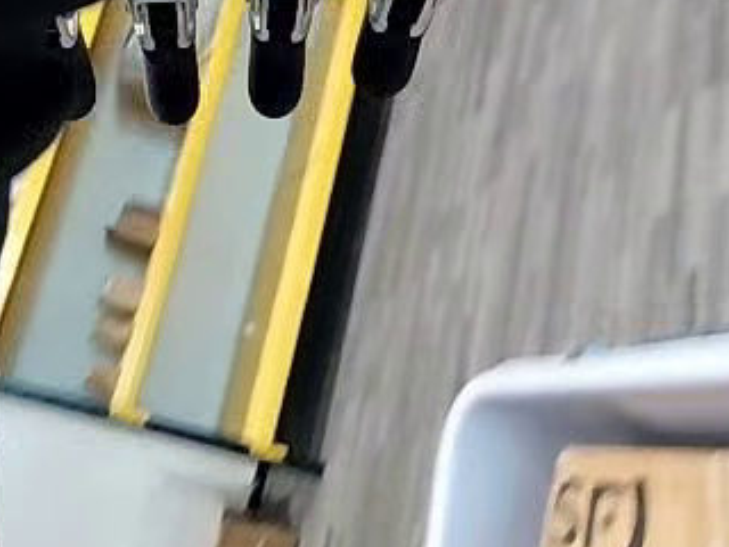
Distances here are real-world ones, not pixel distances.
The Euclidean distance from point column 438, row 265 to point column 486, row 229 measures 17 cm.
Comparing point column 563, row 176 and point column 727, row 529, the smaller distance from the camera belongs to point column 727, row 529.
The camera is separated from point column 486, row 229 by 135 cm.
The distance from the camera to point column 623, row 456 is 39 cm.
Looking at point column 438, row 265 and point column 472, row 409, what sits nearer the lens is point column 472, row 409.
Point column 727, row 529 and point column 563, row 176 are 90 cm apart.
